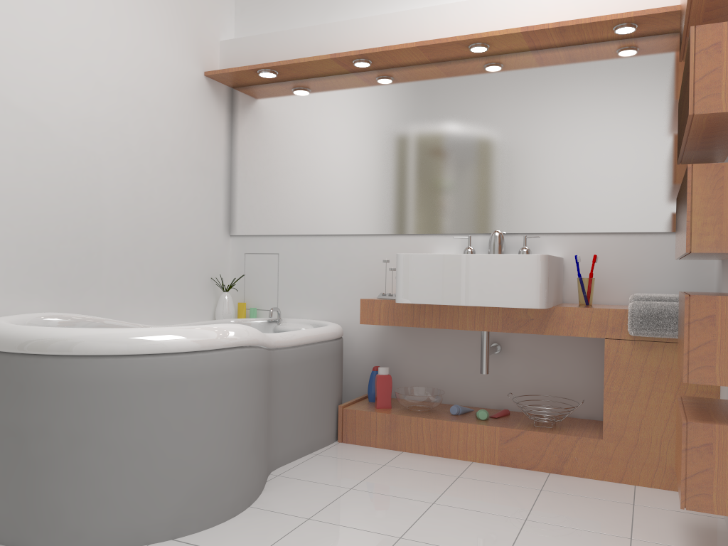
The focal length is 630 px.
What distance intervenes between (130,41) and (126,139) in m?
0.48

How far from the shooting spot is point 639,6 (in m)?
2.74

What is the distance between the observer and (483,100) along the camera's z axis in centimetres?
316

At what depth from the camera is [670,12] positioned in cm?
258

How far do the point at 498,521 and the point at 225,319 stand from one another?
6.04ft

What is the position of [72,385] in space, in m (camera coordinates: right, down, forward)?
(-0.86, 0.33, 1.85)

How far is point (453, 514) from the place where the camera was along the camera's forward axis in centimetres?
220

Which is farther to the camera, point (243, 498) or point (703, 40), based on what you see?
point (243, 498)

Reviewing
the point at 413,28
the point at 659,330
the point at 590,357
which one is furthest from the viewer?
the point at 413,28

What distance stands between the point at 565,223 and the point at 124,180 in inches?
83.3

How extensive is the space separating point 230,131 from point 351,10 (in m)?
1.00

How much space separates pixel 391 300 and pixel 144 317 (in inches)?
49.2

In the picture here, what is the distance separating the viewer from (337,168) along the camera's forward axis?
3.49 m

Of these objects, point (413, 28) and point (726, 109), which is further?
point (413, 28)

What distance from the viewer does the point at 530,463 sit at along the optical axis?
271 cm

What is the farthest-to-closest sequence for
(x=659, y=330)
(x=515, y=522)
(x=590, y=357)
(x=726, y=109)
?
(x=590, y=357) > (x=659, y=330) > (x=515, y=522) > (x=726, y=109)

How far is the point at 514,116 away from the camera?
3.09 meters

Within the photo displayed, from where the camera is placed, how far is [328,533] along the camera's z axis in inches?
79.6

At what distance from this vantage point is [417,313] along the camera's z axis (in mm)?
2925

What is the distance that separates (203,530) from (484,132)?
2.20 meters

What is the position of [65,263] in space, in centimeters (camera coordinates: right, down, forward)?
(-130, -4, 273)

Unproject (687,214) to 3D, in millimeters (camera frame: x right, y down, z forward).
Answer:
(896, -162, 1745)

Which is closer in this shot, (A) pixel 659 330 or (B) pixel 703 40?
(B) pixel 703 40
